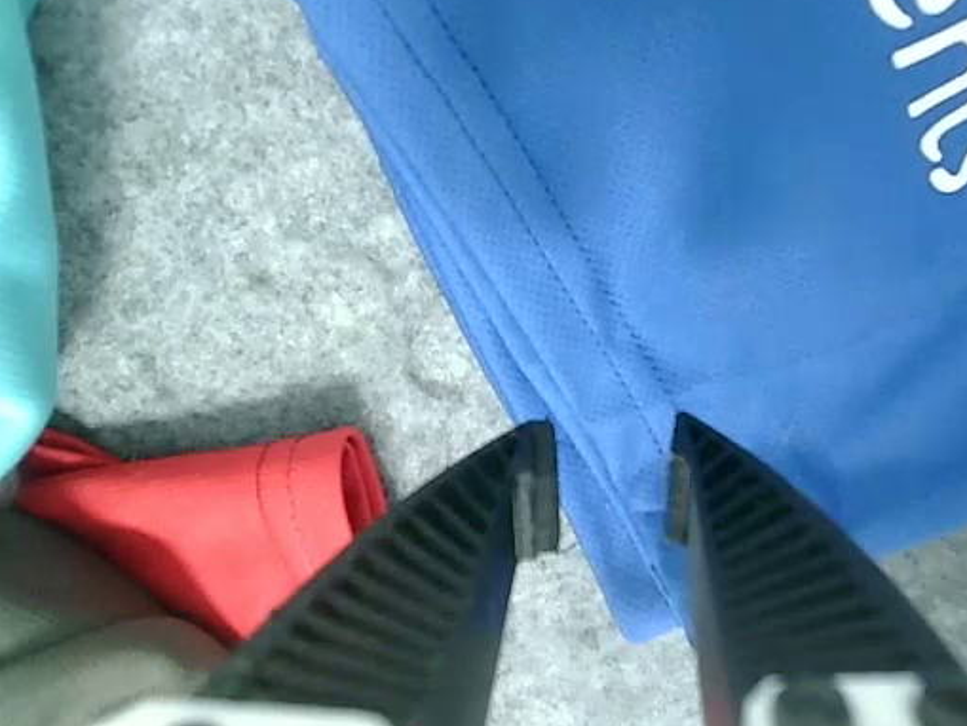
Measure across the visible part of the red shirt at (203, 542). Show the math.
Real size ≈ 3.4 cm
Opposite edges: (202, 452), (204, 629)
Apparent size = √((204 − 202)² + (629 − 452)²) = 177 px
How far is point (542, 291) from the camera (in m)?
0.143
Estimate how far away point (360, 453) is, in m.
0.157
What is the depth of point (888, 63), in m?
0.140
